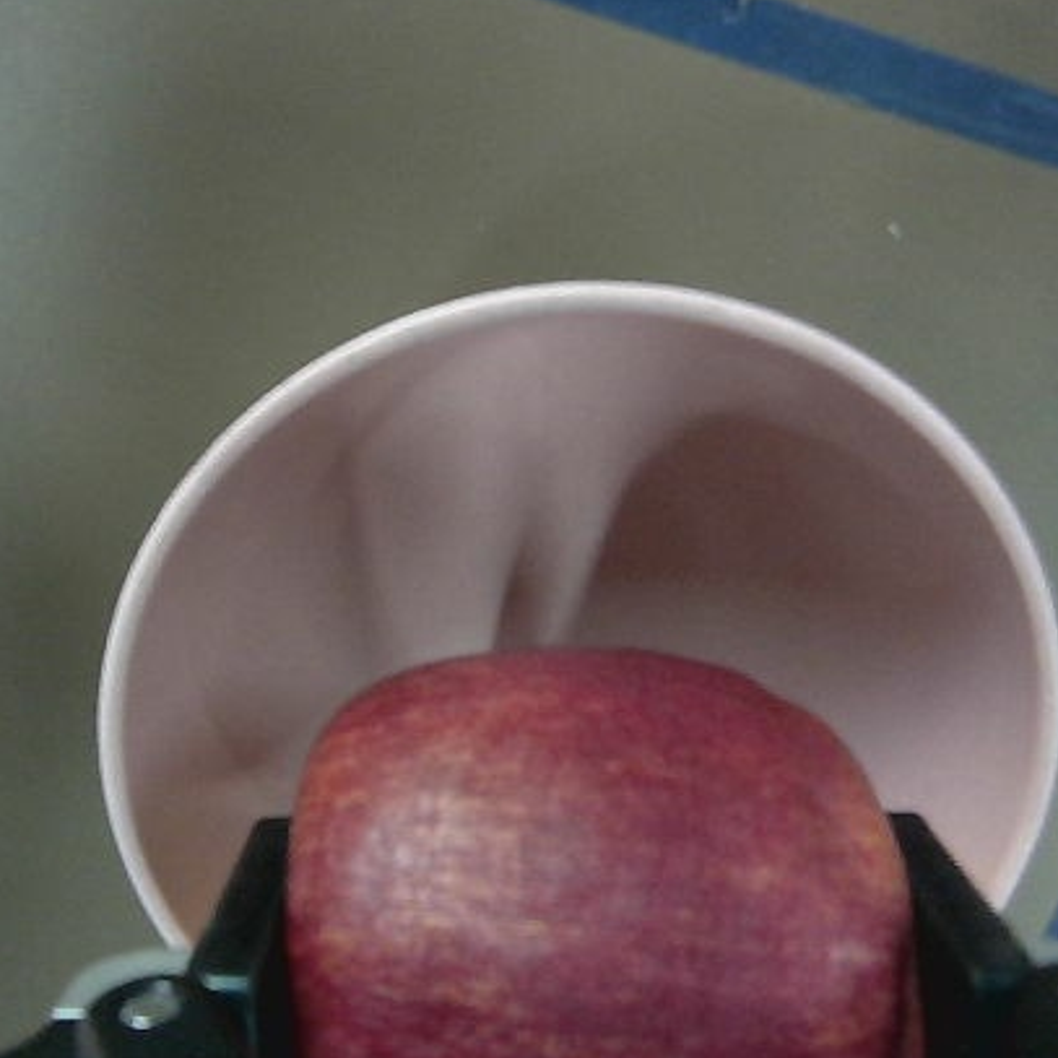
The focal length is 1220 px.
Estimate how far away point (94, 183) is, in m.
0.181
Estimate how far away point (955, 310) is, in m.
0.189
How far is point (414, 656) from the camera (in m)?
0.205
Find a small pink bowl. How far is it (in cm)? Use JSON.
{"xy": [425, 484], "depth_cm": 19.4}
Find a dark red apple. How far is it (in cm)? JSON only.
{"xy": [591, 926], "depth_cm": 11.9}
